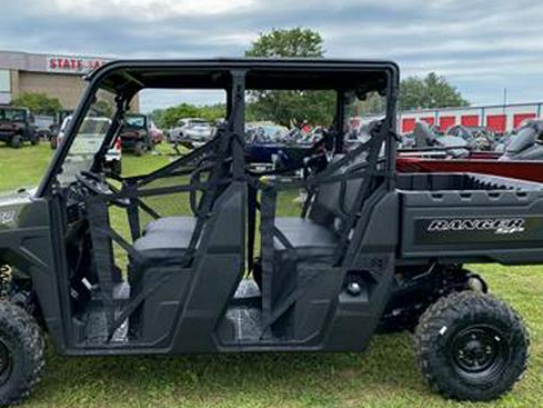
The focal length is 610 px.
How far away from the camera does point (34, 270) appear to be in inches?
123

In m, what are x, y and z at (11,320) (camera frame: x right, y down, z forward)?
(-1.35, 0.60, 3.11)

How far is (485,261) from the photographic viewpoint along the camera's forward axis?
339 centimetres

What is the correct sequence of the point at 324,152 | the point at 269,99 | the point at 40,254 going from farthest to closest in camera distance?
the point at 269,99, the point at 324,152, the point at 40,254

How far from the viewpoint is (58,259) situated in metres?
3.15

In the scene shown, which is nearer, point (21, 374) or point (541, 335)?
point (21, 374)

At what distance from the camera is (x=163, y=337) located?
323cm

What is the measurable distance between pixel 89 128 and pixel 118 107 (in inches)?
17.7

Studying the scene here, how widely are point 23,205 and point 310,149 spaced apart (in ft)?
6.79

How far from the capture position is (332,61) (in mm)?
3173

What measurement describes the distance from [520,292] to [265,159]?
272 cm

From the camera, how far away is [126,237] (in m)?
3.48

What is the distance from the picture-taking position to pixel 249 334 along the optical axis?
3385mm

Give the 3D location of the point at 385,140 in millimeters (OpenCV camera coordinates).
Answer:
(595, -330, 3228)

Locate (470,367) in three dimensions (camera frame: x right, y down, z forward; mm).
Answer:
(1109, 912, 3453)

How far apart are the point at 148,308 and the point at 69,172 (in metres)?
0.87

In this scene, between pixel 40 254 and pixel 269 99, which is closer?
pixel 40 254

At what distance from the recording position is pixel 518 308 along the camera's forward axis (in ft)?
16.7

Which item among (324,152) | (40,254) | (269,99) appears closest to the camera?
(40,254)

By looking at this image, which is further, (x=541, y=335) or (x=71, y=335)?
(x=541, y=335)

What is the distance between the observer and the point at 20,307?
326 centimetres

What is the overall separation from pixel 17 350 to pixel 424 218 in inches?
88.3

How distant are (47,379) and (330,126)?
8.12 ft
